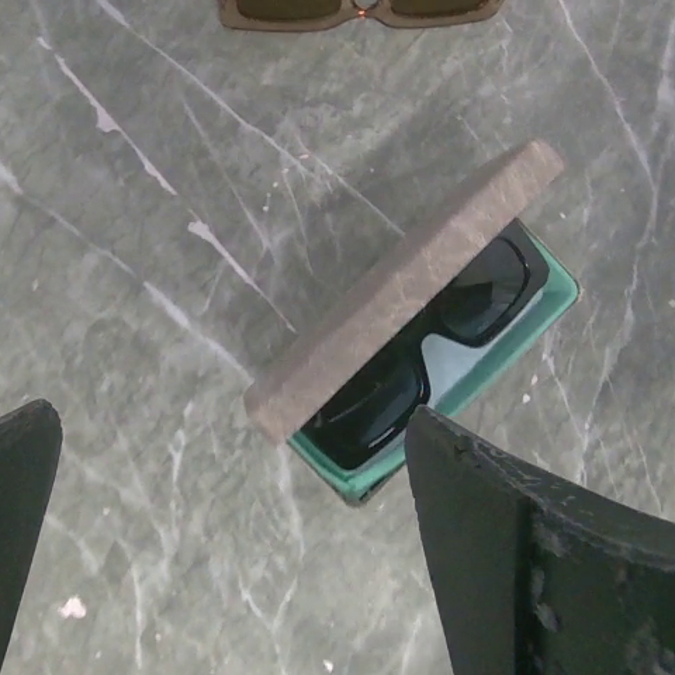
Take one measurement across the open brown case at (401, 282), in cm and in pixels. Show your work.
True size: about 15.5 cm
Edge pixels: (255, 423), (546, 143)
Size in pixels = sqrt((546 - 255)^2 + (423 - 143)^2) = 404 px
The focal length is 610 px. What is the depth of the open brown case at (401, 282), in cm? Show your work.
Distance from the camera = focal length * true size / size in pixels = 610 * 15.5 / 404 = 23.4 cm
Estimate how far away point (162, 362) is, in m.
0.314
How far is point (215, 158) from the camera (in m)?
0.313
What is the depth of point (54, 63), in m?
0.311
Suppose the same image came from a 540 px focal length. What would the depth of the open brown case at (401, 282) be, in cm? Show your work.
Distance from the camera = focal length * true size / size in pixels = 540 * 15.5 / 404 = 20.7 cm
